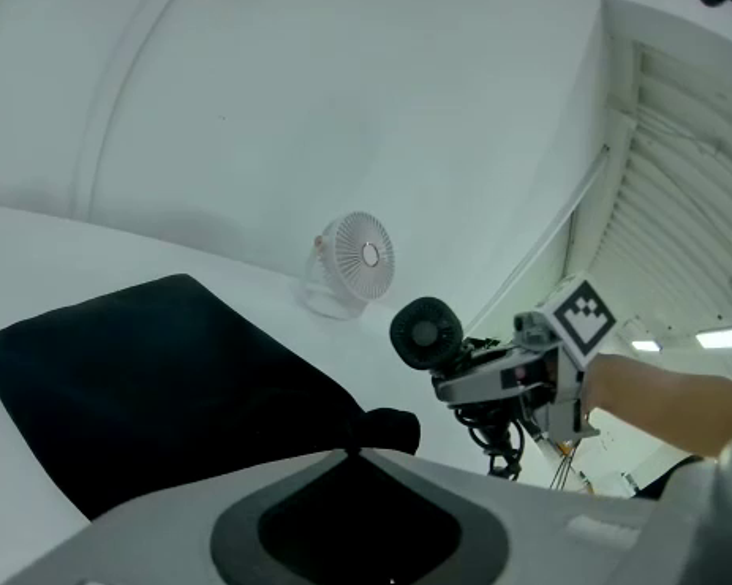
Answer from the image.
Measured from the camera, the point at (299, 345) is 11.8 in away.
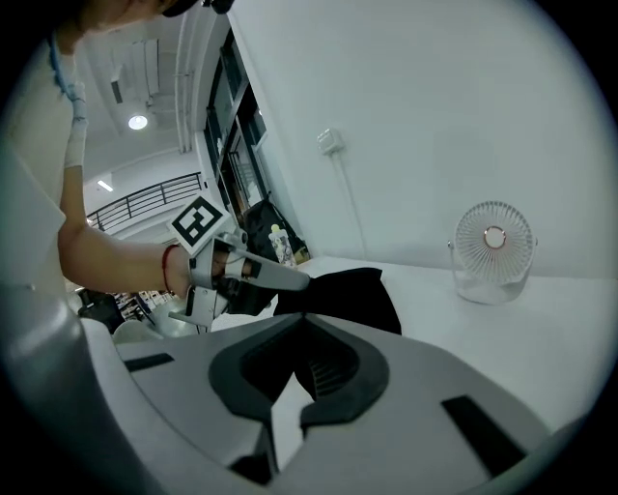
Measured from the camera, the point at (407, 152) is 14.1 in away.
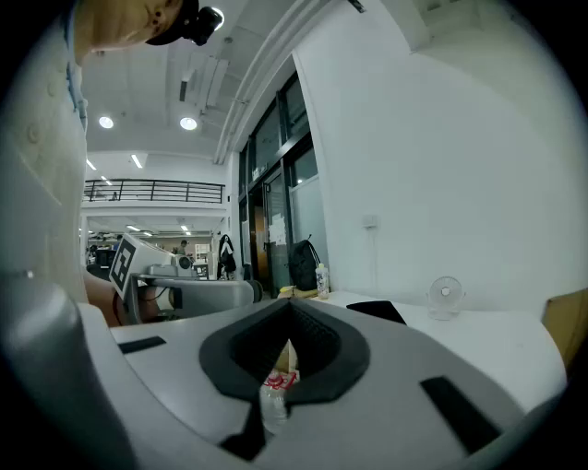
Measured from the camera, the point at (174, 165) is 147.8 in away.
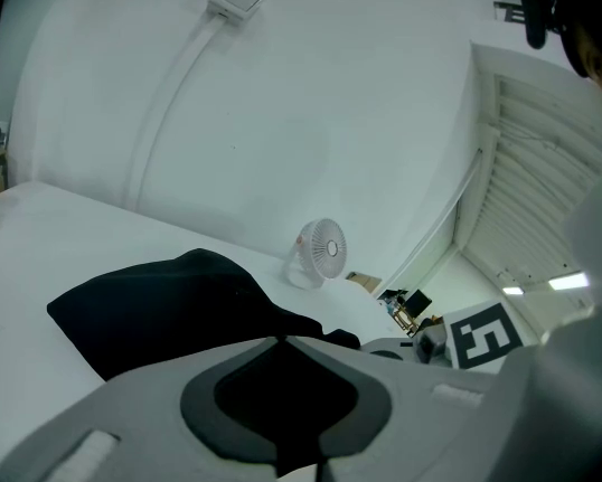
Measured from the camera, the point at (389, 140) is 23.4 in away.
